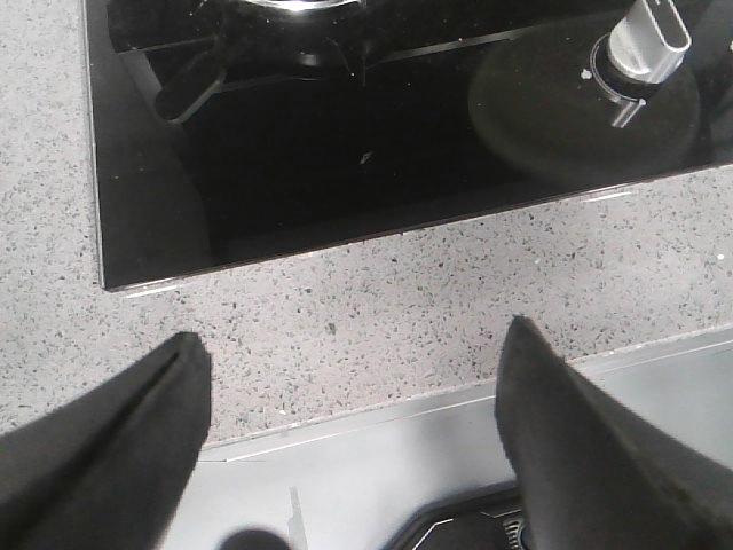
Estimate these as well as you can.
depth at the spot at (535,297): 289 millimetres
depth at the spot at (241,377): 276 millimetres
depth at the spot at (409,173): 311 millimetres
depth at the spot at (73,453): 70 millimetres
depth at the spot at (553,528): 90 millimetres
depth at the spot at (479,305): 288 millimetres
